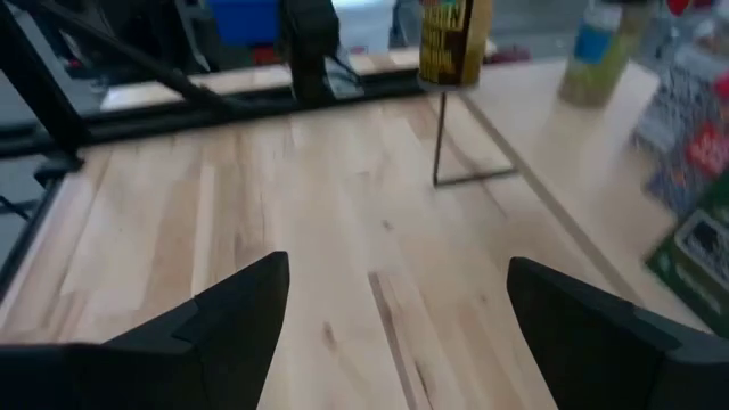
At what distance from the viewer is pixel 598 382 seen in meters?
0.07

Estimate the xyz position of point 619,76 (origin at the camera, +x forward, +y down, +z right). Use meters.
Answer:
(0.310, -0.112, 0.215)

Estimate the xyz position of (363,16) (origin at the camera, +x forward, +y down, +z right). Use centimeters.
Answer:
(153.1, -80.0, -0.7)

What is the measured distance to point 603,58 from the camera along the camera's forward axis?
298 mm

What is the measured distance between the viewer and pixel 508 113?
12.74 inches

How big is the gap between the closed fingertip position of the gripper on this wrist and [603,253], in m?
0.17

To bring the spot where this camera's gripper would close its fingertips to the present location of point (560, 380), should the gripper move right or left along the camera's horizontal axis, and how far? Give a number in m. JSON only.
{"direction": "right", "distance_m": 0.034}

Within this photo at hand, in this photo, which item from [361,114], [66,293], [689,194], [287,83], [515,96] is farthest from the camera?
[287,83]

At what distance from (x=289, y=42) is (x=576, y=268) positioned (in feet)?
1.52

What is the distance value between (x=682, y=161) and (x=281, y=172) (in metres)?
0.42

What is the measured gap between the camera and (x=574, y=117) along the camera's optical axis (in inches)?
12.49

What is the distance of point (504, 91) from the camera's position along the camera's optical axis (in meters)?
0.35

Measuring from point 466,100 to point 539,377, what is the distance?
25.3 centimetres

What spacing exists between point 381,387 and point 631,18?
34.8 centimetres

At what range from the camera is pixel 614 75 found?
30.7 centimetres

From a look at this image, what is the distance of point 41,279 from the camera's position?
0.39 metres

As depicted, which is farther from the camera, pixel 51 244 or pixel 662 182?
pixel 51 244

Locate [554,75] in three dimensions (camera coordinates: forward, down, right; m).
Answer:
(0.371, -0.134, 0.191)

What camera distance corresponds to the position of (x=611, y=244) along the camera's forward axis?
8.68 inches

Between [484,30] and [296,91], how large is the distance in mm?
385

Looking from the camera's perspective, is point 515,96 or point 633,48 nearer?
point 633,48

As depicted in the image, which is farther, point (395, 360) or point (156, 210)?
point (156, 210)

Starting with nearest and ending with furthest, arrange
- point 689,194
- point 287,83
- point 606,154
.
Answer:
point 689,194
point 606,154
point 287,83

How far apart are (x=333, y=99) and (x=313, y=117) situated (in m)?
0.05

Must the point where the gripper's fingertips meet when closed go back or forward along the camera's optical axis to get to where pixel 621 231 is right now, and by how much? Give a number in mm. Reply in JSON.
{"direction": "forward", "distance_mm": 117}

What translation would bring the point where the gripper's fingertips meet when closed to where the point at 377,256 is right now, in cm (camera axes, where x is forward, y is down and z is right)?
(29.1, 3.4, 0.2)

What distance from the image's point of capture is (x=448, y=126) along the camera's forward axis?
0.57 metres
